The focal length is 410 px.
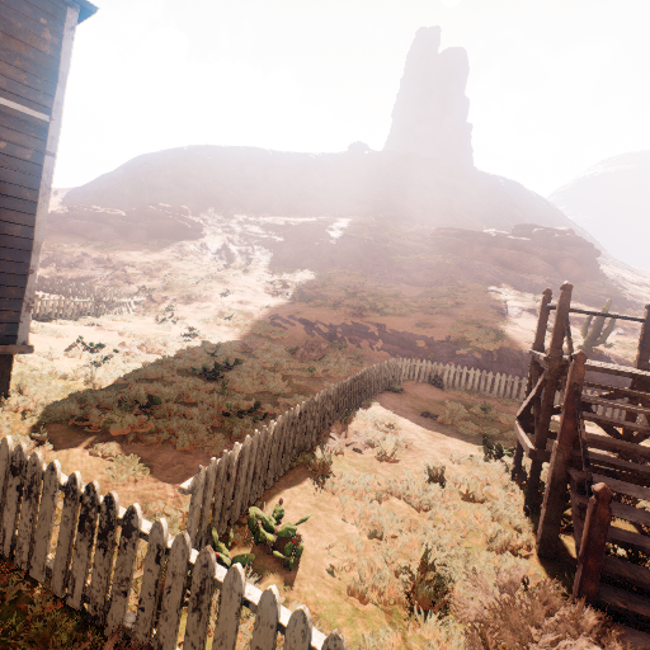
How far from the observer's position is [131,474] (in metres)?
5.60

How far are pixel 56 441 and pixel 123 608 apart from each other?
4.15m

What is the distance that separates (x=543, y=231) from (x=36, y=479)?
5165 centimetres

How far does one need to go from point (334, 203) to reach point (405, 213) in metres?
11.5

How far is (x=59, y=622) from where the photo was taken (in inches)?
127

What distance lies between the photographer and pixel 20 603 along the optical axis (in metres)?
3.44

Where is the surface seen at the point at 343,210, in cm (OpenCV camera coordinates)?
(290, -1800, 6197)

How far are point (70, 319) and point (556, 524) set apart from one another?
1869cm

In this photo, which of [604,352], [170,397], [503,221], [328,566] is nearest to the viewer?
[328,566]

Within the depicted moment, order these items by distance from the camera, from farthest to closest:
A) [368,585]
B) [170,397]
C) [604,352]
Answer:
[604,352] → [170,397] → [368,585]

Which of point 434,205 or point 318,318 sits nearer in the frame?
point 318,318

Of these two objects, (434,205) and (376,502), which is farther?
(434,205)

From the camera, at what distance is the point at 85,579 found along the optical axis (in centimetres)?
337

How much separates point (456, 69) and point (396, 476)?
91.5 m

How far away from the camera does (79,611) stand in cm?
346

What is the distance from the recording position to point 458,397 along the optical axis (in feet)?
47.9

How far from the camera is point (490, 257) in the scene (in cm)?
4176

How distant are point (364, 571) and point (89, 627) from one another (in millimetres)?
2508

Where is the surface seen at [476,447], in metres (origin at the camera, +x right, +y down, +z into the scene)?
(3.43, 2.72, 9.37)

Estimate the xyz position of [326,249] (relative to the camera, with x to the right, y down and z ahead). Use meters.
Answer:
(0.25, -8.59, 44.91)

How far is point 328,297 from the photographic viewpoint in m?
28.7

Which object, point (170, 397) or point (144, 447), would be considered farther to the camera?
point (170, 397)

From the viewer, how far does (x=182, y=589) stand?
9.48ft
